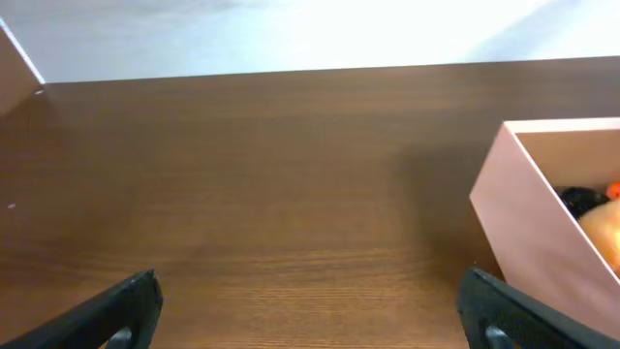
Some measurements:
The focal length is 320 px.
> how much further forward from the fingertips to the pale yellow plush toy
Ignoring sideways offset, the pale yellow plush toy is ahead of the fingertips along the gripper's pointing direction by 14.3 cm.
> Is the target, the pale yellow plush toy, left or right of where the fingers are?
For alignment with the pale yellow plush toy, the direction of travel is right.
